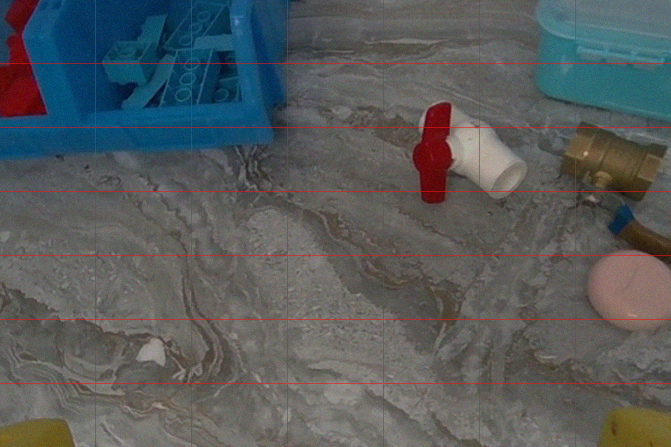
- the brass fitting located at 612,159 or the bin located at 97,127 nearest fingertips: The brass fitting.
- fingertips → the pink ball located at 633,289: 27.7 cm.
